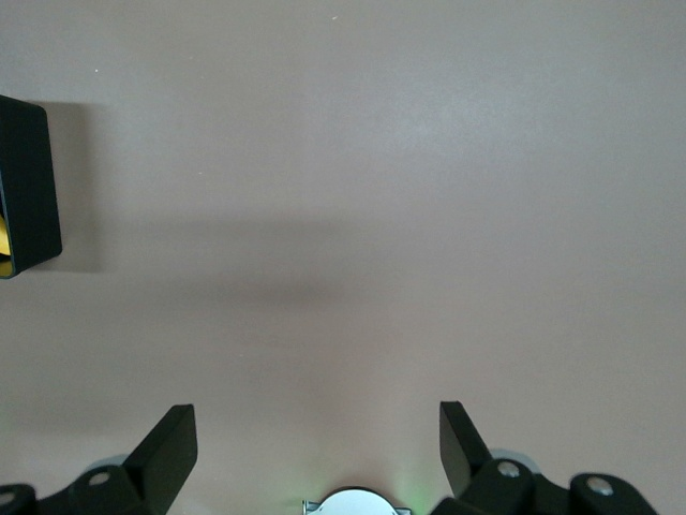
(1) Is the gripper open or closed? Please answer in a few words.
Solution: The gripper is open.
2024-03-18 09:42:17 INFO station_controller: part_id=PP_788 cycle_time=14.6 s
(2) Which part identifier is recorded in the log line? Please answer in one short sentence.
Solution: The recorded part identifier is PP_788.
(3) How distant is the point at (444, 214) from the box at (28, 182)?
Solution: 586 millimetres
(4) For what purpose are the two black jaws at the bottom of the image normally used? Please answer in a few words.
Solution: Grasping and holding objects
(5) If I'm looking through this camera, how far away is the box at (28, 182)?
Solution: 574 millimetres
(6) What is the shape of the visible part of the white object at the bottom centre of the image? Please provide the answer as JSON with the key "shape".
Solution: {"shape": "semicircle"}
